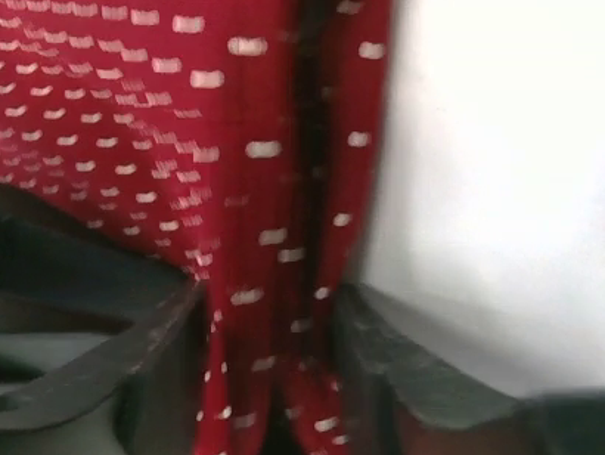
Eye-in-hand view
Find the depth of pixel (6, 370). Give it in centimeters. 15.6 centimeters
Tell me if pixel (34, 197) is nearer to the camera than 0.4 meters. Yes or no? yes
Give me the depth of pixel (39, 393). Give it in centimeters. 7.7 centimeters
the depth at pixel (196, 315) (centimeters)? 12.4 centimeters
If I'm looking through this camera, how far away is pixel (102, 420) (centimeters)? 6.6 centimeters
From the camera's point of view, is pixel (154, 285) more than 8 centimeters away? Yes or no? yes
